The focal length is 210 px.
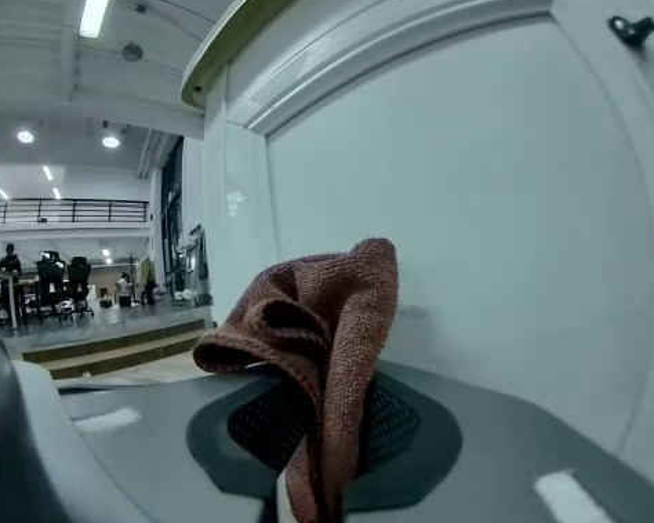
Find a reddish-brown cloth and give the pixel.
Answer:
(316, 337)

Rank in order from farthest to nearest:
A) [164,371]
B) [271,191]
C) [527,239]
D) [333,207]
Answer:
[164,371] → [271,191] → [333,207] → [527,239]

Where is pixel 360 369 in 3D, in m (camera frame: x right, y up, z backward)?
(0.013, -0.041, -0.074)

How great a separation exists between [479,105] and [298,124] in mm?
105

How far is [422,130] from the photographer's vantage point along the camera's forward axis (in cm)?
8.0

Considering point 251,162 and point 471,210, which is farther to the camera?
point 251,162

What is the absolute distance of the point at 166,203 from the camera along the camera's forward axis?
460.3 centimetres

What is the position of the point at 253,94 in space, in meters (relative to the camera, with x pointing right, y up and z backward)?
(-0.063, 0.139, -0.141)

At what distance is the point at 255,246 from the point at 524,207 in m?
0.153

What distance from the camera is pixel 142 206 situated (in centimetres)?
511.7

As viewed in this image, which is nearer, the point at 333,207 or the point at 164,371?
the point at 333,207

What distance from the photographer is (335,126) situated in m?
0.106

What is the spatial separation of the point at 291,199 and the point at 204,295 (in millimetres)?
3080

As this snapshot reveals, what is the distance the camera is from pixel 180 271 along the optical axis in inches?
126.02

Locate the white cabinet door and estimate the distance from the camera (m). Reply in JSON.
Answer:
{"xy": [475, 227], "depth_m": 0.072}

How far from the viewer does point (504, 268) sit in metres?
0.066

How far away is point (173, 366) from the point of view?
1294 millimetres

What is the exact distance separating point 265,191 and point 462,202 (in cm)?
11.9

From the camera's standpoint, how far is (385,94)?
87mm
